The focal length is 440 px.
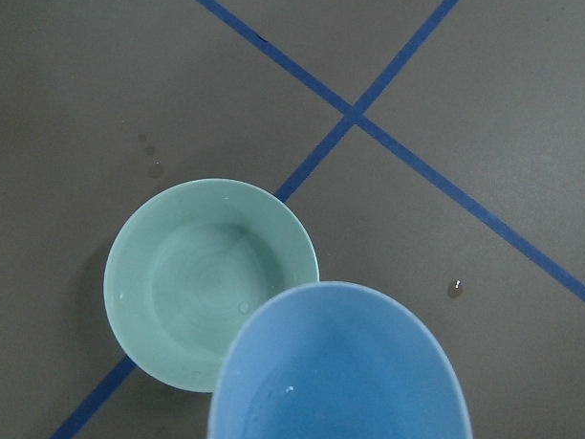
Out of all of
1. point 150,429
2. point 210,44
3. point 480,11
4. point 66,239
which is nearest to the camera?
point 150,429

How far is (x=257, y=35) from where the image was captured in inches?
13.46

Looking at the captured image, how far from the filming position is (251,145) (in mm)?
318

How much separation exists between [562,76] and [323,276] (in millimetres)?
256

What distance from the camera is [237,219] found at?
28.5 cm

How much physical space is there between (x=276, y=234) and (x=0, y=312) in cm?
18.0

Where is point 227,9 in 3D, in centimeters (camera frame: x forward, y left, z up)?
(34.6, 5.2, 16.6)

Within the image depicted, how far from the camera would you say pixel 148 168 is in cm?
30.7

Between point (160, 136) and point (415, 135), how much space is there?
0.614 ft

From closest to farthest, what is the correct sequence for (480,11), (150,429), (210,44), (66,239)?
(150,429)
(66,239)
(210,44)
(480,11)

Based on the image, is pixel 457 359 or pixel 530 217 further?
pixel 530 217

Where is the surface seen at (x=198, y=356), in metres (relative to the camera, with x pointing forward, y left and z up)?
(0.269, 0.057, -0.083)

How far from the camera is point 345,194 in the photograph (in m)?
0.314

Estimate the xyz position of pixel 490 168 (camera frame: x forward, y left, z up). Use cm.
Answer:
(32.8, -14.7, 3.8)

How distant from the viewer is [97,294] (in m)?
0.283

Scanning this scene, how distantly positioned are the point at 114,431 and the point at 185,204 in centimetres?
14.3

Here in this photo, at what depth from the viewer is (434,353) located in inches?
6.01

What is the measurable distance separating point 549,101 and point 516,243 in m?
0.122

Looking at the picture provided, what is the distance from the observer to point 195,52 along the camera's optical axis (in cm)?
33.5

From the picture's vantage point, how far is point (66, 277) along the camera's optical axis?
28.4cm

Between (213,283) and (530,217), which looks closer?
(213,283)

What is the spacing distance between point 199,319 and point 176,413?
2.24 inches
